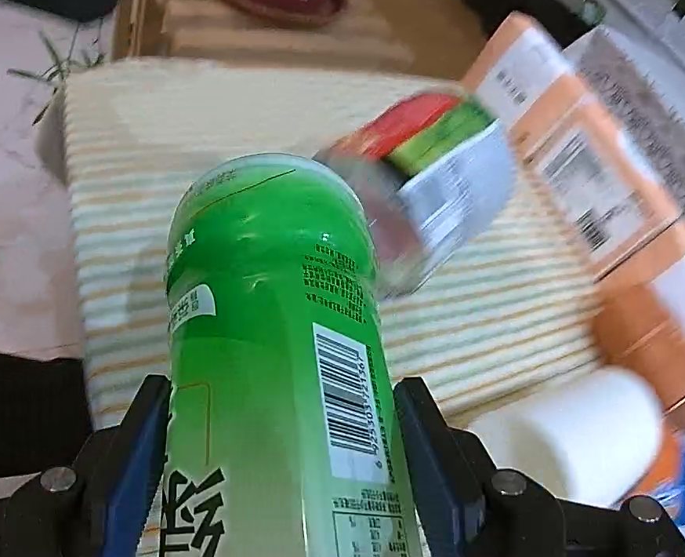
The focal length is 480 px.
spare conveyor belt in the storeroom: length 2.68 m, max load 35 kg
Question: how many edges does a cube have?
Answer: 12 edges

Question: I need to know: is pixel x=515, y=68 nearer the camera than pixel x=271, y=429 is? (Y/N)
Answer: N

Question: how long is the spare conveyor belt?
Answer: The spare conveyor belt is 2.68 m long.

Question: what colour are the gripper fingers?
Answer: They're black with some dark blue.

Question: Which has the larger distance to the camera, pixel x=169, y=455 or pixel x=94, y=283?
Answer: Pixel x=94, y=283

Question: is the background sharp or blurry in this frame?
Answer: Blurry, looks like motion blur

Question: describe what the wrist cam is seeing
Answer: A gripper's dark fingers are around a green bottle above a striped surface, with a clear container, some boxes and a white roll-shaped item behind it.

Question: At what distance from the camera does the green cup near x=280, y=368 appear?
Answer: 9.6 cm

